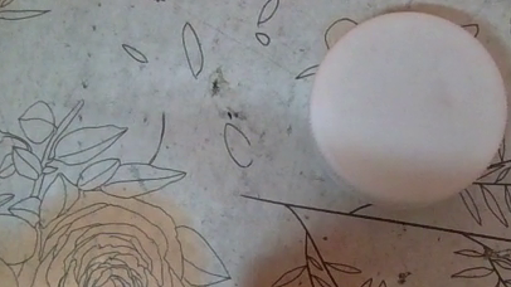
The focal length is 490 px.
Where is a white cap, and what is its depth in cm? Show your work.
Pixel: (409, 111)
Edges: (311, 108), (506, 108)
Apparent size = 506 − 311 = 195 px
True size ≈ 3.8 cm
Depth = focal length × true size ÷ apparent size = 490 × 3.8 ÷ 195 = 9.5 cm
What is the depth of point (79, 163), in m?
0.11
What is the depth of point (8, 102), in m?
0.12
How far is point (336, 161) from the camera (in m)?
0.10
